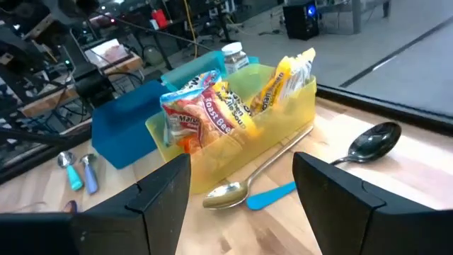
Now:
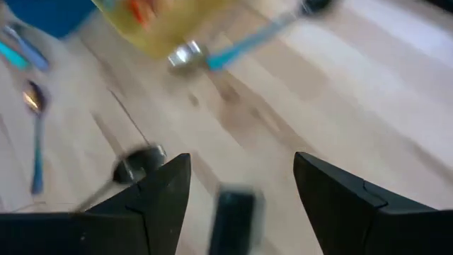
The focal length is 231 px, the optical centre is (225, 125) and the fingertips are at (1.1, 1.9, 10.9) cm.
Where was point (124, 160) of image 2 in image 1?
out of view
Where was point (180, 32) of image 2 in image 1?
[223, 171]
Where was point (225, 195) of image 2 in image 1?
out of view
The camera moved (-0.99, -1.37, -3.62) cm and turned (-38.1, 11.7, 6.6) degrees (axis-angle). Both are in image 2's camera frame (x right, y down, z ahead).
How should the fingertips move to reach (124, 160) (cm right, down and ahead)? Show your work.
In image 1: out of view, so can't triangulate
Estimated depth: about 29.2 cm
Right of the camera = (x - centre x) * depth / focal length = (124 - 225) * 29.2 / 231 = -12.8 cm
Down from the camera = (y - centre y) * depth / focal length = (160 - 125) * 29.2 / 231 = 4.4 cm
From the fingertips = (right, down, depth) - fingertips = (-12.8, 4.4, 29.2) - (1.1, 1.9, 10.9) = (-13.9, 2.5, 18.3) cm
Between the fingers? no
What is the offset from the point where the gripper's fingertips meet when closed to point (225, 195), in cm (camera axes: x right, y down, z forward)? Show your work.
In image 1: out of view, so can't triangulate
Estimated depth: about 18.1 cm
Right of the camera = (x - centre x) * depth / focal length = (225 - 225) * 18.1 / 231 = 0.0 cm
Down from the camera = (y - centre y) * depth / focal length = (195 - 125) * 18.1 / 231 = 5.5 cm
From the fingertips = (right, down, depth) - fingertips = (0.0, 5.5, 18.1) - (1.1, 1.9, 10.9) = (-1.1, 3.6, 7.2) cm
Between the fingers? no
